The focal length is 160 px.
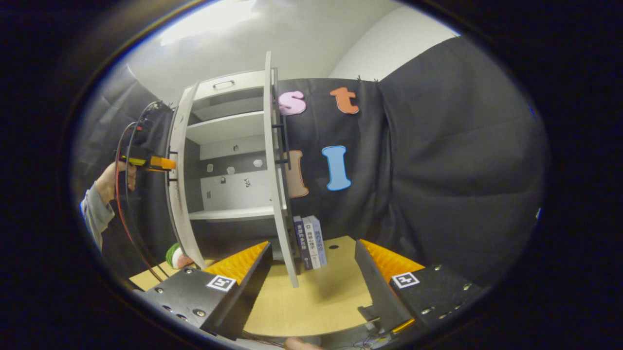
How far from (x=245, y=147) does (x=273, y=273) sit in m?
0.726

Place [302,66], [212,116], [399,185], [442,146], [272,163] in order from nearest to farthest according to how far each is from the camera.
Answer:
1. [272,163]
2. [442,146]
3. [212,116]
4. [399,185]
5. [302,66]

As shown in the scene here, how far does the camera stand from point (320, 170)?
3.046 feet

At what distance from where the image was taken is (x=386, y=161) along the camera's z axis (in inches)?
36.89

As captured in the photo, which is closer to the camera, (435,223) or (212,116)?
(435,223)

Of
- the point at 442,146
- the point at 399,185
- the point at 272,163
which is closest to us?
the point at 272,163

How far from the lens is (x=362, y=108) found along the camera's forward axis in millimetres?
962

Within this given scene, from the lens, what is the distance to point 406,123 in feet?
2.609

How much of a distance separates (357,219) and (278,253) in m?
0.591

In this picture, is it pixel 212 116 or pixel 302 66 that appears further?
pixel 302 66

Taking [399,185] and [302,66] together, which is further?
[302,66]

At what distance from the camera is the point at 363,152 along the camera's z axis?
949 mm

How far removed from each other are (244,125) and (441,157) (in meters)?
0.991

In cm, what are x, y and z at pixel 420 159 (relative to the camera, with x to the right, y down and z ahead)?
(61.1, -12.6, 72.4)

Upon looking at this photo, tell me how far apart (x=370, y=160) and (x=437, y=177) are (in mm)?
440

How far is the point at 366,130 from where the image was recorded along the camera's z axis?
0.950 m

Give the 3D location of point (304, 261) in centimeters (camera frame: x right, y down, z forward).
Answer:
(-3.5, 42.9, 61.9)

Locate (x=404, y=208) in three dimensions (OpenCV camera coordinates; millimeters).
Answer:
(580, 211, 846)

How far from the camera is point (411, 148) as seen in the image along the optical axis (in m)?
0.781

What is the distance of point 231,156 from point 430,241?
124.7 cm

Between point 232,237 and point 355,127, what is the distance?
3.582 feet

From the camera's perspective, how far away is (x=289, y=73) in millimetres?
1967

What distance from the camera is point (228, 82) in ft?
1.736
